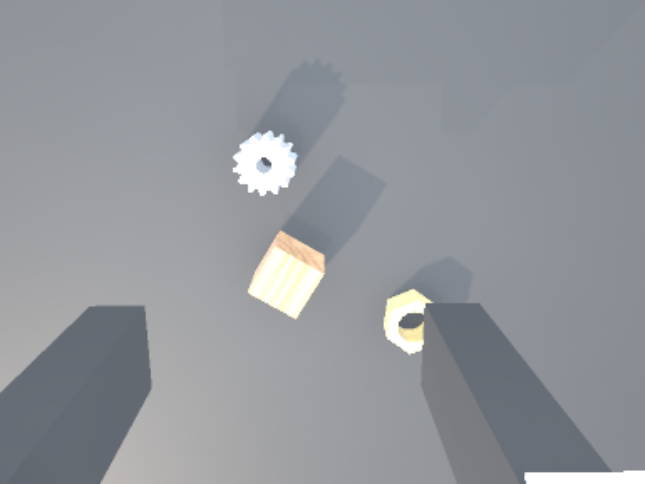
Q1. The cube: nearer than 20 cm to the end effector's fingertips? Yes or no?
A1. Yes

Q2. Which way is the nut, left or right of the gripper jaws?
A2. Right

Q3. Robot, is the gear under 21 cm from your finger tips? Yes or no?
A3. Yes

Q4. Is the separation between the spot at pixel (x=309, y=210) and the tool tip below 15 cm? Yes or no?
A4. Yes

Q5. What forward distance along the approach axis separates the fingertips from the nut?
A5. Around 10.8 cm

